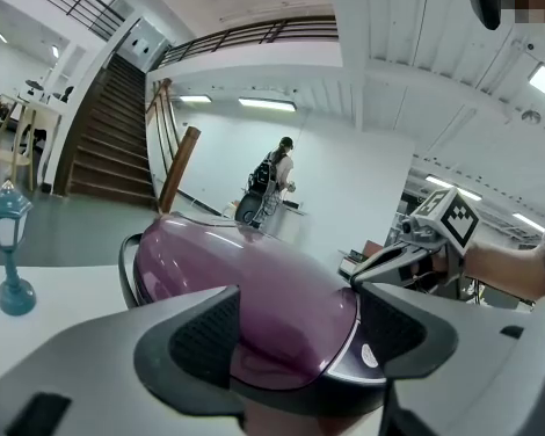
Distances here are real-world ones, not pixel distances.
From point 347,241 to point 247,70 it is 2.99m.
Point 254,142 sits 3.34m from the camera.
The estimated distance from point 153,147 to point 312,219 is 4.49m.
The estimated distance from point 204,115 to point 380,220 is 4.74m.
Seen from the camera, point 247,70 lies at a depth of 2.05m.
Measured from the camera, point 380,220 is 2.33m away.
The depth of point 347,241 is 2.53m.
